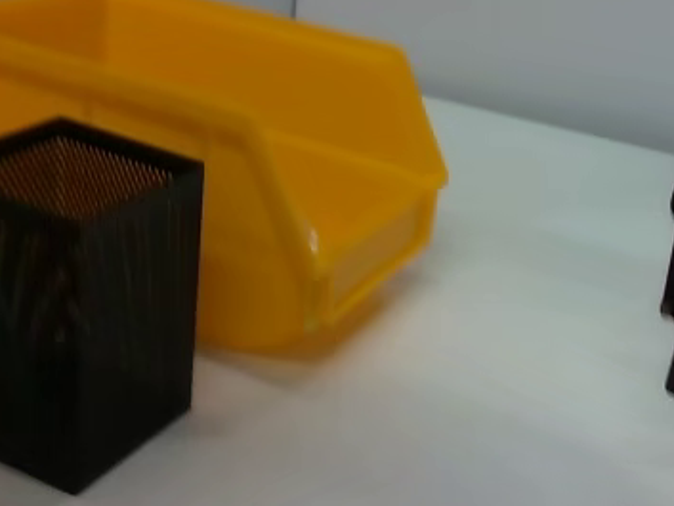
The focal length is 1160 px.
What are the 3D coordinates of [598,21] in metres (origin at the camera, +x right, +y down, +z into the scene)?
(0.202, -0.178, 0.883)

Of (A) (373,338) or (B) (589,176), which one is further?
(B) (589,176)

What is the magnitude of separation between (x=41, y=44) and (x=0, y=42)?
84 mm

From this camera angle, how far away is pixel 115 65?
2.134 feet

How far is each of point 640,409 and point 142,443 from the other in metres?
0.222

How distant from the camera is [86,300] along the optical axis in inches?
15.68

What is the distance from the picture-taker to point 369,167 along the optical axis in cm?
59.9

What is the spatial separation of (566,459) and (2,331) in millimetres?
230

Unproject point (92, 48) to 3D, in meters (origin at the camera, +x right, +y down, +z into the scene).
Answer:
(-0.133, -0.112, 0.636)

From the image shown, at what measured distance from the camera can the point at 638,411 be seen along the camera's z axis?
1.720ft

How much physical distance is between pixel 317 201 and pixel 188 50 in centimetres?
10.9

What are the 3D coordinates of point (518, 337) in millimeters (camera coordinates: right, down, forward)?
(90, 42, 574)

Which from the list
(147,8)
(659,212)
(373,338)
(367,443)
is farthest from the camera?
(659,212)

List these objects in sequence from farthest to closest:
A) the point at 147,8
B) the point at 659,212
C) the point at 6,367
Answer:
the point at 659,212 > the point at 147,8 > the point at 6,367

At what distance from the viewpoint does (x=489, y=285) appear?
625 millimetres

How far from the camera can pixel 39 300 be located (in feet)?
1.324

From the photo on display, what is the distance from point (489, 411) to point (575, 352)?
7.7cm

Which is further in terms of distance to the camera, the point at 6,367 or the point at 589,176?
the point at 589,176

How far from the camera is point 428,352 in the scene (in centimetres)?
55.2

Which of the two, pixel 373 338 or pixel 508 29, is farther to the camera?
pixel 508 29

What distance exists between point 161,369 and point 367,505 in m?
0.094

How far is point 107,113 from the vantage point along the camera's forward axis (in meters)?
0.505

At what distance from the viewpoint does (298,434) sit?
1.577 feet
